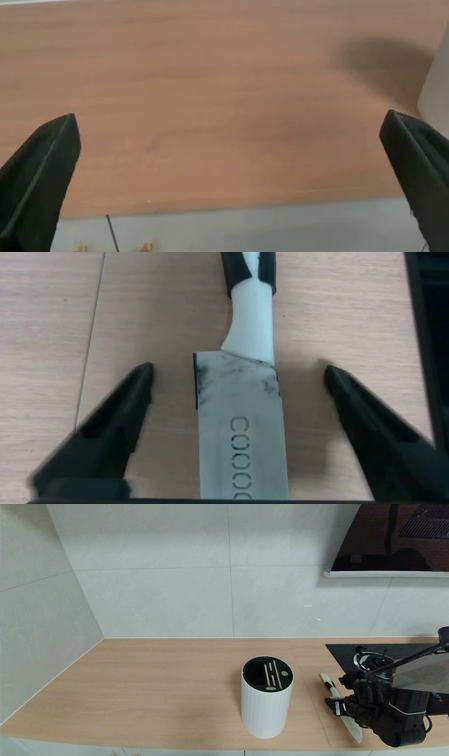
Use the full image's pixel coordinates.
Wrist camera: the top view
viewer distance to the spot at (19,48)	0.69 m.
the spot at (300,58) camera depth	0.66 m.
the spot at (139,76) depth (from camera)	0.61 m.
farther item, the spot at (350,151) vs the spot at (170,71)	The spot at (170,71).
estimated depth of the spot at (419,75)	0.62 m.
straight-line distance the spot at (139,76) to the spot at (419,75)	0.42 m.
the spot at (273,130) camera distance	0.51 m.
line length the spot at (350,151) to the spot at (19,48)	0.57 m.
